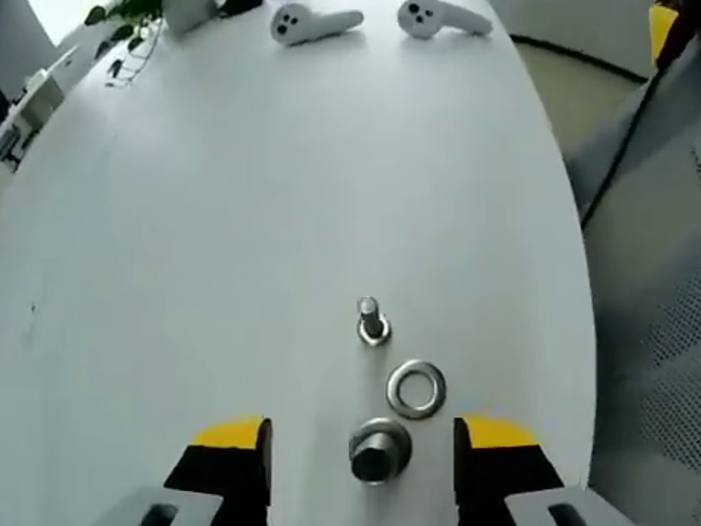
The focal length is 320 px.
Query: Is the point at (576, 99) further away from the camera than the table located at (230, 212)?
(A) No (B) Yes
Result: (B)
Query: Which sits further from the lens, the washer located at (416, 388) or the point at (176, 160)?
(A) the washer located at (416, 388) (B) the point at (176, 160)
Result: (B)
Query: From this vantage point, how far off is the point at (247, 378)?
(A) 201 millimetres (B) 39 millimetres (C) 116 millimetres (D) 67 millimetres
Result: (A)
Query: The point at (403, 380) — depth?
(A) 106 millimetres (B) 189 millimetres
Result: (B)
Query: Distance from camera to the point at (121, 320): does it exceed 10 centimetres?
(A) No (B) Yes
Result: (B)
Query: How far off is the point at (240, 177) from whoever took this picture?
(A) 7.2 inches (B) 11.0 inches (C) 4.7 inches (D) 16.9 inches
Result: (B)
